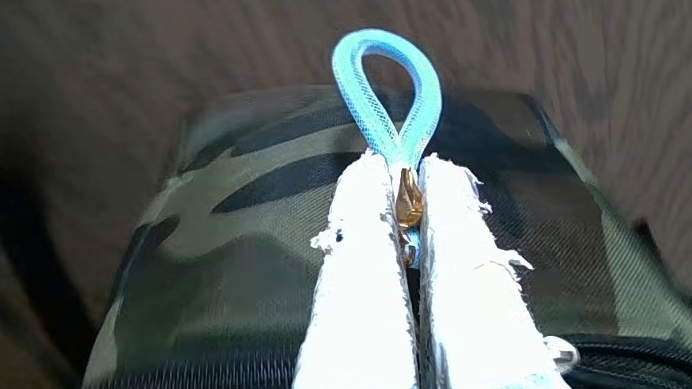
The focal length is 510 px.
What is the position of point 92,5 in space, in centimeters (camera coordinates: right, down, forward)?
(-11.1, -8.3, 22.5)

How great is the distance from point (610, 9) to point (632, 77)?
0.044 m

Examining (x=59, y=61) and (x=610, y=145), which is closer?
(x=59, y=61)

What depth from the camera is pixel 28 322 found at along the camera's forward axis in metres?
0.321

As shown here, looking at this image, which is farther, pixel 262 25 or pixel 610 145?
pixel 610 145

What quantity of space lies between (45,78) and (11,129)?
0.034m

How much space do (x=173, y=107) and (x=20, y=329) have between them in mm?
187

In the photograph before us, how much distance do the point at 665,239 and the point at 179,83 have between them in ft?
1.089

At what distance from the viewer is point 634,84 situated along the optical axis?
0.910ft

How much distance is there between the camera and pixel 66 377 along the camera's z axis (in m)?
0.352

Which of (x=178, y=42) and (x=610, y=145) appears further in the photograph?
(x=610, y=145)

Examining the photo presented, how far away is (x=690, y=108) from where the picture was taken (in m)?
0.291

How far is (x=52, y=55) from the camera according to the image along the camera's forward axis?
235 millimetres

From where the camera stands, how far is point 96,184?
0.898ft

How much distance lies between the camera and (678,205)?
332mm

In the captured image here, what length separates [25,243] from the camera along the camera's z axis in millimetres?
288

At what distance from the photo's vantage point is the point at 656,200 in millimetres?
326

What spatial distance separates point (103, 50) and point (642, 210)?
33.0 cm

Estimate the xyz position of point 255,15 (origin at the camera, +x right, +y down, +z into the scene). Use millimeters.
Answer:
(-41, -82, 235)

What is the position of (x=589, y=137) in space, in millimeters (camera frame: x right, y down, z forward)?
(142, -33, 293)
